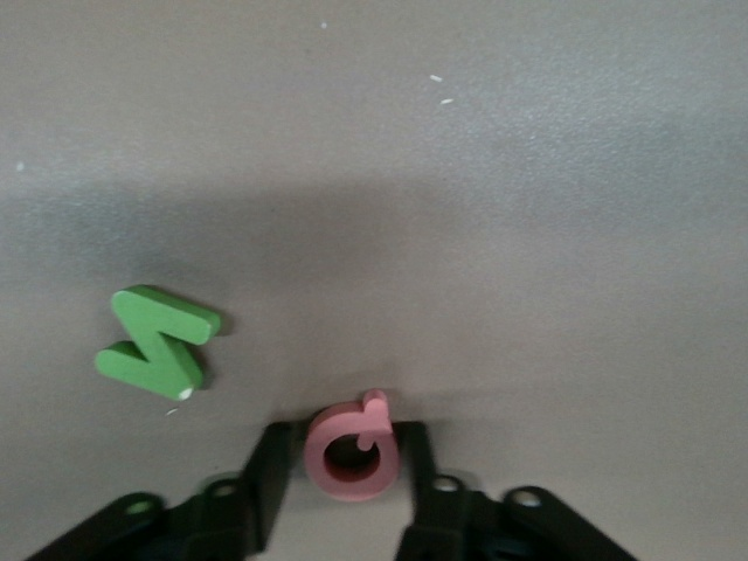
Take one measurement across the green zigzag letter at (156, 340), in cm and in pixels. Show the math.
Physical size: about 3.2 cm
Edge pixels: (141, 386), (172, 296)
Size in pixels = sqrt((172 - 141)^2 + (386 - 296)^2) = 95 px
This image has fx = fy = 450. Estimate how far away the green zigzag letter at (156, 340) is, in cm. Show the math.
Distance from the camera = focal length * physical size / size in pixels = 450 * 3.2 / 95 = 15.2 cm
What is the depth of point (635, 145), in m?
0.137
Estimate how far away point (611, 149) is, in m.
0.137
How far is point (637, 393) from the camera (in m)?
0.154
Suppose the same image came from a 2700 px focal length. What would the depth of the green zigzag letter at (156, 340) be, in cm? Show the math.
Distance from the camera = focal length * physical size / size in pixels = 2700 * 3.2 / 95 = 90.9 cm
